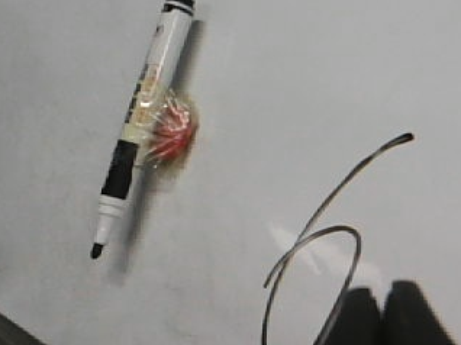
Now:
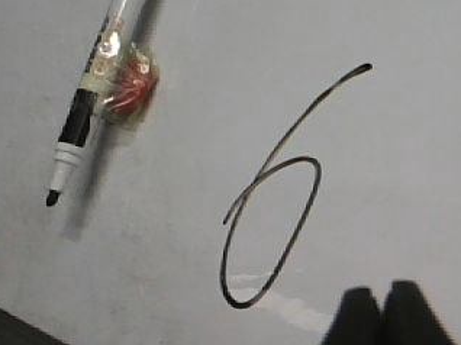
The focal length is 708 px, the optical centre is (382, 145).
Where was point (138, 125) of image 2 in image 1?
[179, 172]
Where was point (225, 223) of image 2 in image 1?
[266, 287]
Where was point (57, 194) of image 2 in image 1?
[101, 247]
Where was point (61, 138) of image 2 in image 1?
[104, 190]
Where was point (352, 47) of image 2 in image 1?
[393, 112]
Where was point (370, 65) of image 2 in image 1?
[412, 135]
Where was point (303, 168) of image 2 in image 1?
[343, 239]
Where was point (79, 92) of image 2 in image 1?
[120, 143]
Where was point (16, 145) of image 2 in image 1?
[60, 179]
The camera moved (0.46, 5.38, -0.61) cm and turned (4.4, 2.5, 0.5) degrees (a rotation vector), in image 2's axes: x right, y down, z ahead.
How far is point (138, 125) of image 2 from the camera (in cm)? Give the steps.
In image 1: (179, 172)
Lens distortion: small
Corrected for the turn = (179, 172) rotated by (-4.4, -2.5, -0.5) degrees = (144, 229)
Parallax in y = 229 - 125 = 104 px
Pixels from centre = 229 - 145 = 84 px
Depth = (focal length * move down - pixels from centre * move ahead) / parallax = (708 * 5.38 - 84 * (-0.61)) / 104 = (3809.04 - (-51.24)) / 104 = 3860.28 / 104 = 37.1 cm
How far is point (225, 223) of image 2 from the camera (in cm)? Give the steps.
In image 1: (266, 287)
Lens distortion: small
Corrected for the turn = (266, 287) rotated by (-4.4, -2.5, -0.5) degrees = (233, 347)
Parallax in y = 347 - 223 = 124 px
Pixels from centre = 347 - 145 = 202 px
Depth = (focal length * move down - pixels from centre * move ahead) / parallax = (708 * 5.38 - 202 * (-0.61)) / 124 = (3809.04 - (-123.22)) / 124 = 3932.26 / 124 = 31.7 cm
